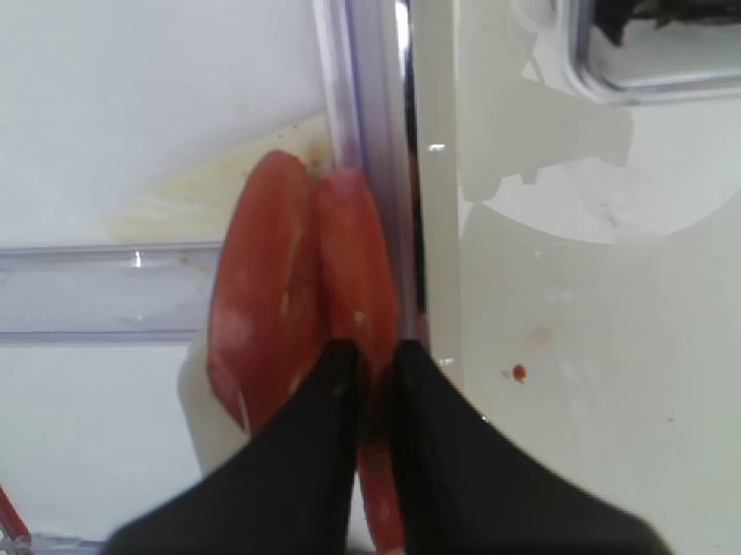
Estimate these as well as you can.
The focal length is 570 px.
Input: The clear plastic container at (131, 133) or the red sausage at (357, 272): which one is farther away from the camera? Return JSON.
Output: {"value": "clear plastic container"}
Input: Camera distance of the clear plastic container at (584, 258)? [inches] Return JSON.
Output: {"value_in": 6.1}
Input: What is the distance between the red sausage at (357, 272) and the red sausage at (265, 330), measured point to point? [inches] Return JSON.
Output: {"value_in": 0.8}
